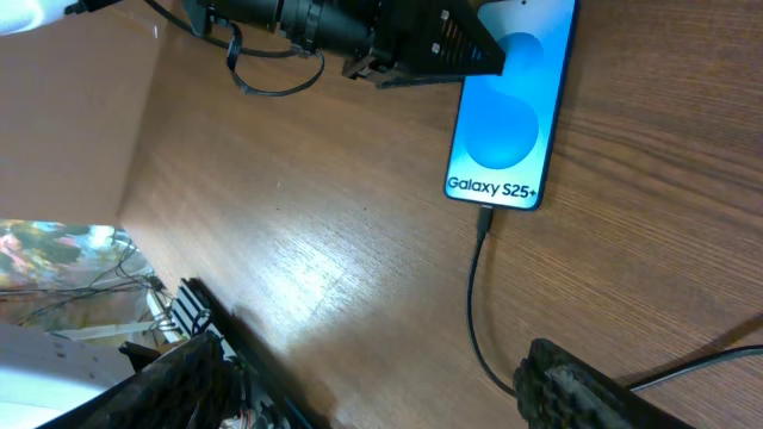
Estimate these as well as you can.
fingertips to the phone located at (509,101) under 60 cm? yes
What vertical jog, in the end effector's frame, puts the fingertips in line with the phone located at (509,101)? 2.6 cm up
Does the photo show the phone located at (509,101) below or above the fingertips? above
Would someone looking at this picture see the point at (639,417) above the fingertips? no
